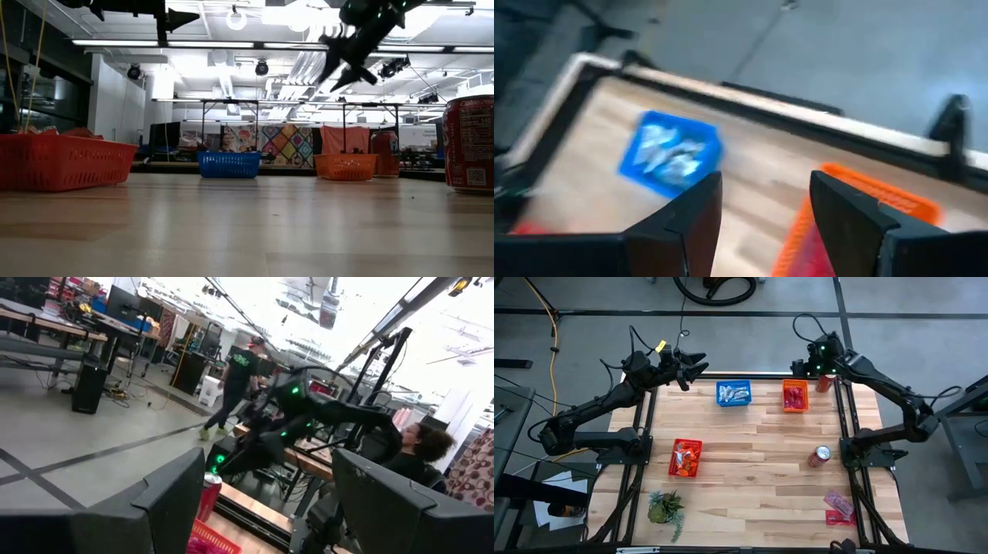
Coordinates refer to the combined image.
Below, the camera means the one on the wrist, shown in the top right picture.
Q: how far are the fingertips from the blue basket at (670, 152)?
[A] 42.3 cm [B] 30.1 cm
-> B
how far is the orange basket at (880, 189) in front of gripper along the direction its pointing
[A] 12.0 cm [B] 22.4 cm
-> A
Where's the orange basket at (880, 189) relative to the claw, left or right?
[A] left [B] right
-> B
